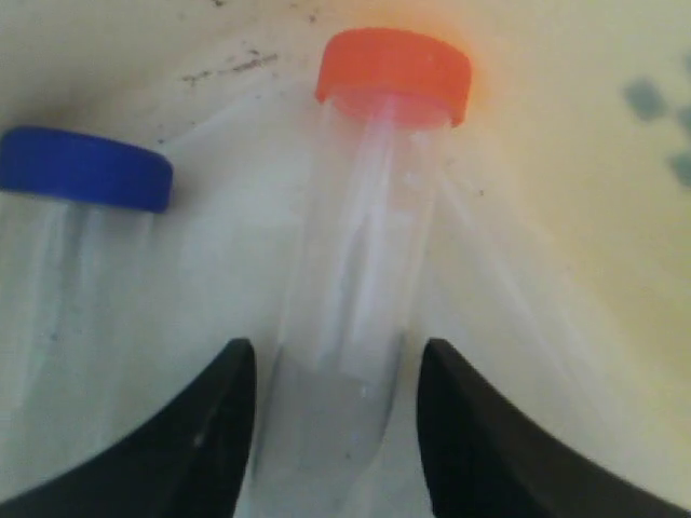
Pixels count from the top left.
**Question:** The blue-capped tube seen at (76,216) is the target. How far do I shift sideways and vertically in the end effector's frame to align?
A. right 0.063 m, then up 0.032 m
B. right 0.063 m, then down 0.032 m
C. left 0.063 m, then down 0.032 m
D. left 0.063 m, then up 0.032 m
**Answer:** D. left 0.063 m, then up 0.032 m

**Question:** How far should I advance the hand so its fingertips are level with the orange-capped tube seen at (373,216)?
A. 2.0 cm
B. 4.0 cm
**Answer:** A. 2.0 cm

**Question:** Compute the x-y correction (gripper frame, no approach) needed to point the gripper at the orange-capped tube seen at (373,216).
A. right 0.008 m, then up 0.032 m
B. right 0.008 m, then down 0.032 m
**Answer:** A. right 0.008 m, then up 0.032 m

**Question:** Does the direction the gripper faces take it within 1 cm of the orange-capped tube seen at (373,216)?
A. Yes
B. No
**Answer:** B. No

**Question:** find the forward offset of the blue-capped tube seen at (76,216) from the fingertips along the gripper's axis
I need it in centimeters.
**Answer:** 2.1 cm

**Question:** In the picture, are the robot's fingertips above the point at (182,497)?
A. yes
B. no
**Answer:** A. yes

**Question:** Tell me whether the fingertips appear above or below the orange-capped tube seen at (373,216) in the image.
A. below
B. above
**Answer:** A. below

